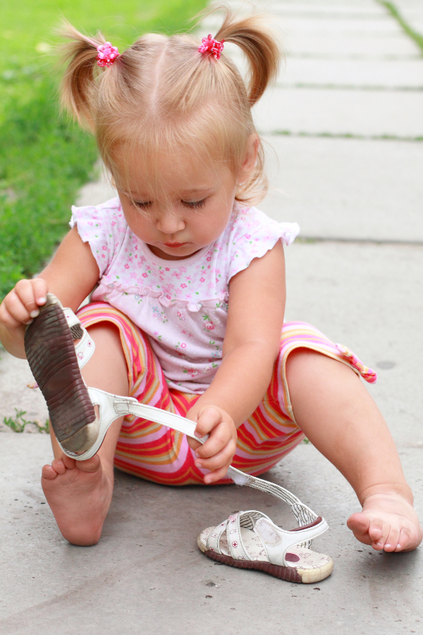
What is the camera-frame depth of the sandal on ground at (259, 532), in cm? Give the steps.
Opposite edges: (205, 528), (327, 577)
Physical size across the view ~ 12.5 cm
Size in the image = sqrt((327 - 205)**2 + (577 - 528)**2) = 131 px
Focal length ~ 1690 px
Distance = focal length * physical size / size in the image = 1690 * 12.5 / 131 = 161.3 cm
